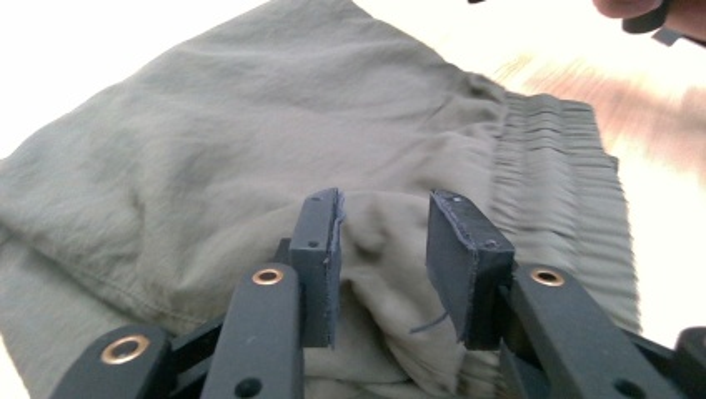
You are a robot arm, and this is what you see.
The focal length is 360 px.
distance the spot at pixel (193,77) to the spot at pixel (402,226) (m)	0.165
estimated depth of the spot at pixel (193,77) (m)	0.229
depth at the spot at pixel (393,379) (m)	0.146
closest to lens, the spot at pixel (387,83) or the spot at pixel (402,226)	spot at pixel (402,226)
